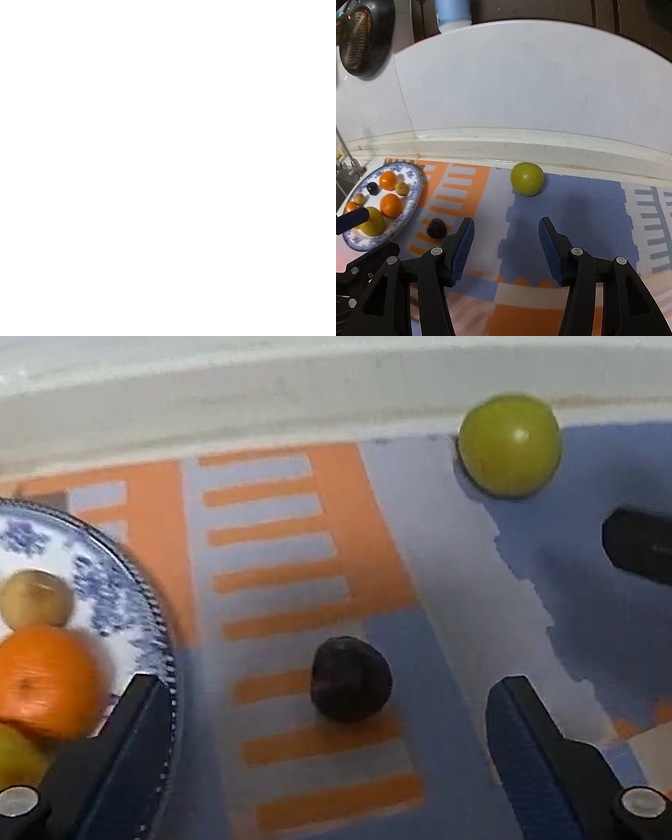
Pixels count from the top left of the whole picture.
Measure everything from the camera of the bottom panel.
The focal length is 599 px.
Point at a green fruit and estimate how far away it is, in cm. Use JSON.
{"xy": [509, 446], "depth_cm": 25.4}
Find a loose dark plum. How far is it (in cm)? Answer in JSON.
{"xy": [351, 679], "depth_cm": 18.3}
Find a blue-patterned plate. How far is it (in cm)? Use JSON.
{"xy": [132, 592], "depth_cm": 21.4}
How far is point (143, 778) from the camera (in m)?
0.093
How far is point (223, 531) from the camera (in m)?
0.255
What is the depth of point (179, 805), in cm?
16.8
